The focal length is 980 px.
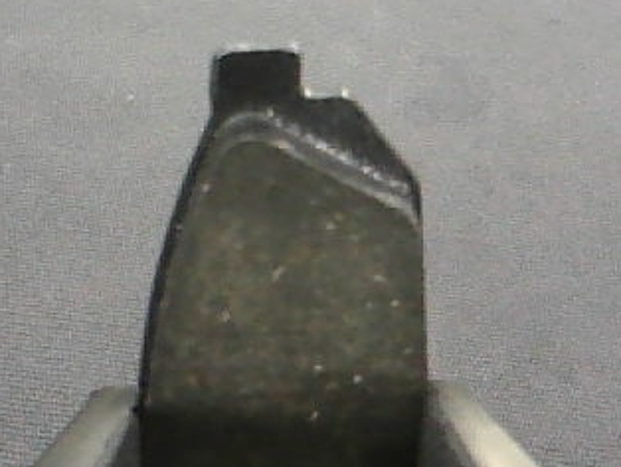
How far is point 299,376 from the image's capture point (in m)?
0.121

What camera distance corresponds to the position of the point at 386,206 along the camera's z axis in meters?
0.121

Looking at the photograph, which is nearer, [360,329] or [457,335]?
[360,329]

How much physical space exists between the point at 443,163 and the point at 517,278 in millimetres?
76

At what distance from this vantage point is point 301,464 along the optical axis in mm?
122

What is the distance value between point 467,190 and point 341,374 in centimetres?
35.1

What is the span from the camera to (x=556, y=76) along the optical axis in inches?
20.97

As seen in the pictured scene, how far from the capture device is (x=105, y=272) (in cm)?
41.0

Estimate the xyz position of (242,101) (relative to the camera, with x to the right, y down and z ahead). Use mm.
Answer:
(-8, -16, 121)

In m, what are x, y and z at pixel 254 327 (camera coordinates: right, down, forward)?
(-0.007, 0.012, 0.120)

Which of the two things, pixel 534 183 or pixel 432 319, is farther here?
pixel 534 183

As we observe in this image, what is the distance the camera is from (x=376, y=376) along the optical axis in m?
0.122

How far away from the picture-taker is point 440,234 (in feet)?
1.449

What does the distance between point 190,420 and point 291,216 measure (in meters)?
0.028

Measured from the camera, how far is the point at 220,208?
11.9 centimetres

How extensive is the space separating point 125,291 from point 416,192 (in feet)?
0.970

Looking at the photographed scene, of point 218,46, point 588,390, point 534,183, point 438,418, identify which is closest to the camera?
point 438,418

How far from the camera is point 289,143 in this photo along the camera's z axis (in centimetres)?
12.0

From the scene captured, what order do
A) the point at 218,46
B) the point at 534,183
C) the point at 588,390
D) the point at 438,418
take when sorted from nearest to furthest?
the point at 438,418, the point at 588,390, the point at 534,183, the point at 218,46

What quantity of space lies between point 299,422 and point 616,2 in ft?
1.726

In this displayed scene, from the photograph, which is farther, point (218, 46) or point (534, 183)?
point (218, 46)

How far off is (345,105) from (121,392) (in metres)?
0.045

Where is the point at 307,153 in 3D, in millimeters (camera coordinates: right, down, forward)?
(0, -10, 120)
